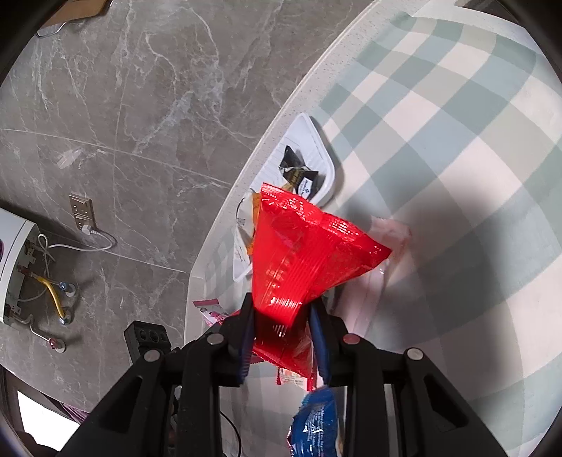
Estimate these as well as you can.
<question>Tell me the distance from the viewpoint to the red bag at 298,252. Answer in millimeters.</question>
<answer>103</answer>
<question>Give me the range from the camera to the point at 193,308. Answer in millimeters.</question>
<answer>702</answer>
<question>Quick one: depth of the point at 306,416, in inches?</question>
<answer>5.8</answer>
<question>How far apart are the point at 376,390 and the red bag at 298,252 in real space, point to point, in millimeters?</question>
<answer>69</answer>
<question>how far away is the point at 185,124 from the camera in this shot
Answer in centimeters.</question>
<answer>33.2</answer>
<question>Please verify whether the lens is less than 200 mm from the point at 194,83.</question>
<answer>no</answer>
